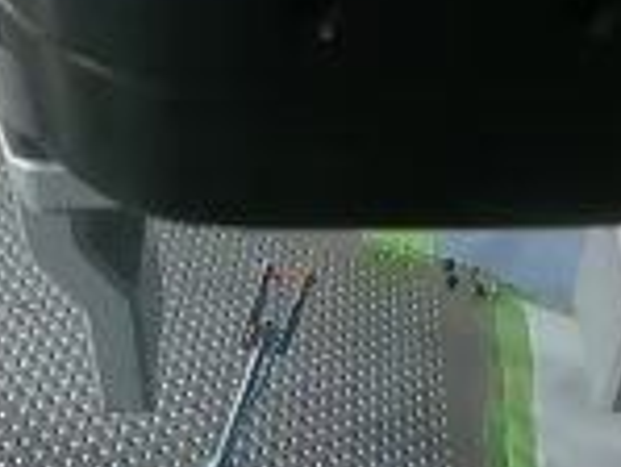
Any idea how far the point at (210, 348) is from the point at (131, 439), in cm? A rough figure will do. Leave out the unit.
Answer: 14
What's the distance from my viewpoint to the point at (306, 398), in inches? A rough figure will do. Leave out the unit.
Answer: 38
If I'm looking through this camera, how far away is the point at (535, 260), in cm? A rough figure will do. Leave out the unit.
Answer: 134
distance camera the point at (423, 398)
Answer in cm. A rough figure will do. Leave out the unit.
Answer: 101
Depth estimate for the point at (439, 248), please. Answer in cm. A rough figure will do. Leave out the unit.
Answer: 124
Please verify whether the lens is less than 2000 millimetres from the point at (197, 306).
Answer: yes
